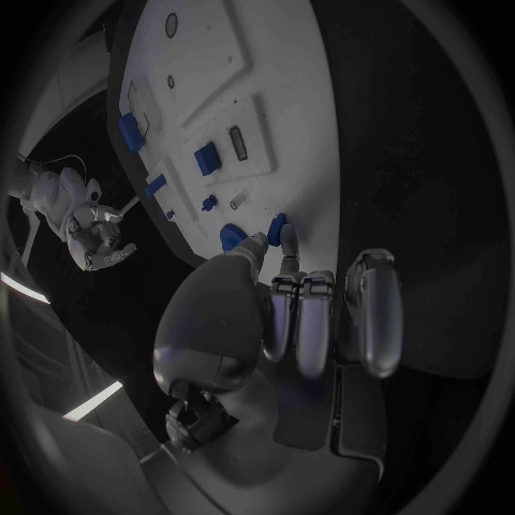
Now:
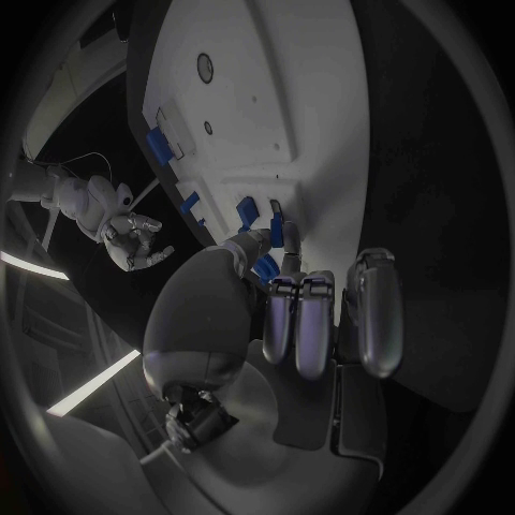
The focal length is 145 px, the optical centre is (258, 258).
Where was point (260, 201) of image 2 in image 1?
[219, 140]
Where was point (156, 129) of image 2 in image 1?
[128, 115]
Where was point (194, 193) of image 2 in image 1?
[161, 176]
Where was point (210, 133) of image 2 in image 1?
[173, 86]
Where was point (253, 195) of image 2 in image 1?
[212, 137]
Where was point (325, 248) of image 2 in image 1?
[298, 171]
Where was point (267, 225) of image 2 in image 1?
[230, 173]
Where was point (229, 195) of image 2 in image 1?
[191, 157]
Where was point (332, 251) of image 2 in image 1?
[307, 172]
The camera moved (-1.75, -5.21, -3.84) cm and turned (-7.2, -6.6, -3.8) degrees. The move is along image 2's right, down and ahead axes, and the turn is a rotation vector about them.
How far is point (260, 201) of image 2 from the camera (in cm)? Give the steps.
Same point in image 1: (219, 140)
Lens distortion: too large to triangulate
Depth by eye ≈ 13.8 cm
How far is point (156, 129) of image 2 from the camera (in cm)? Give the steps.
Same point in image 1: (128, 115)
Lens distortion: too large to triangulate
Depth by eye ≈ 17.9 cm
